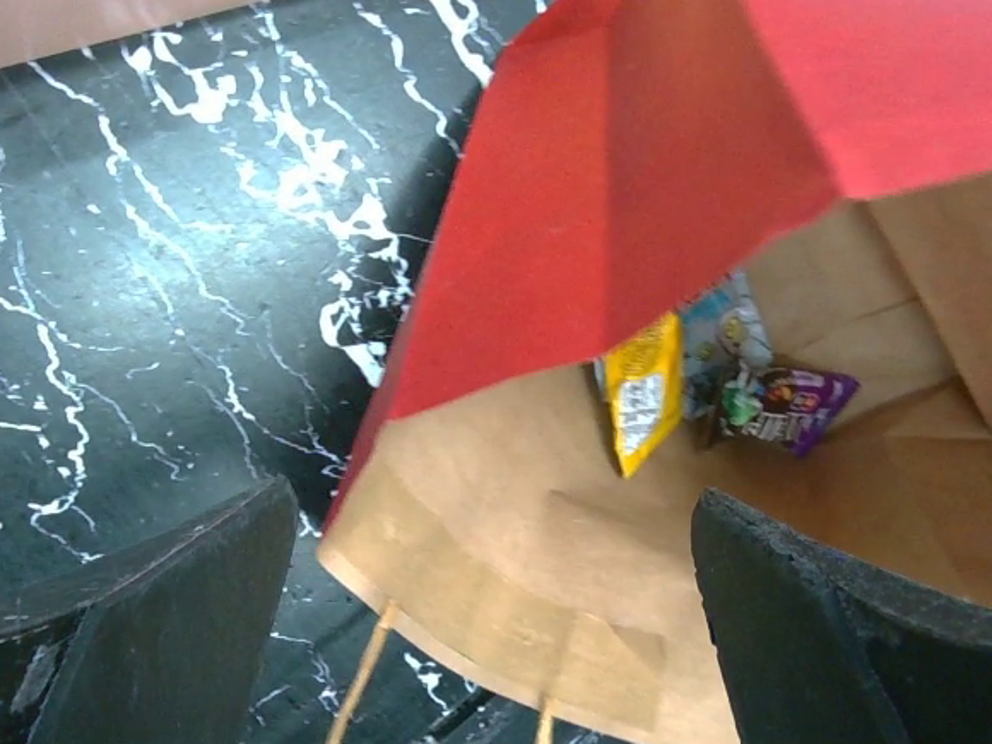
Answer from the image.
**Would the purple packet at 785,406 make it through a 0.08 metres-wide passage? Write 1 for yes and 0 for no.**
1

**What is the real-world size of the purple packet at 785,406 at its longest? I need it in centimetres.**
6.7 centimetres

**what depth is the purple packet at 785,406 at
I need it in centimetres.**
37.3 centimetres

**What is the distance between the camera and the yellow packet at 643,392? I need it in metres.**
0.334 metres

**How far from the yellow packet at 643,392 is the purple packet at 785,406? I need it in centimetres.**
9.7 centimetres

